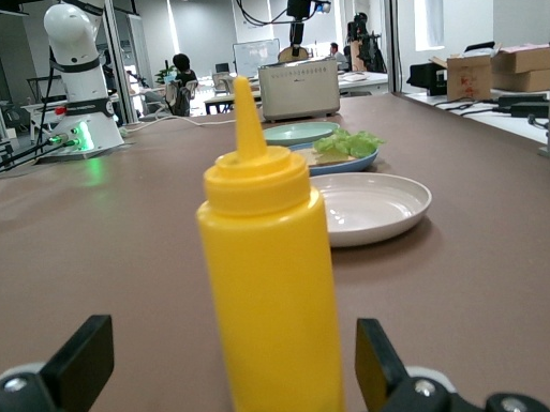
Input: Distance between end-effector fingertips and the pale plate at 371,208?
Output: About 34.2 centimetres straight-line.
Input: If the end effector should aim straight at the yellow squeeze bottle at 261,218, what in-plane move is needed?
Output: Shift 0.9 centimetres to the right and 4.9 centimetres up.
